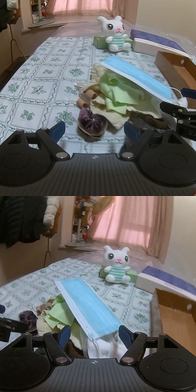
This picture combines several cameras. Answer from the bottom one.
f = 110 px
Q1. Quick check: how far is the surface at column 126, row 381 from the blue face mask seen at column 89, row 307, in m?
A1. 0.186 m

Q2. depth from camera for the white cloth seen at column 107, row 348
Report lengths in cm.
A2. 15.9 cm

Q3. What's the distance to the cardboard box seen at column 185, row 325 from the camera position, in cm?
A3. 29.4 cm

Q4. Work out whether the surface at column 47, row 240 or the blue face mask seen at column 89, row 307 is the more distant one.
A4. The surface at column 47, row 240

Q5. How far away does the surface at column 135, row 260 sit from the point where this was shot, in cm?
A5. 101.5 cm

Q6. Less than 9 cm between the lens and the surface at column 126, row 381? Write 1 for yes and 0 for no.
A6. 1

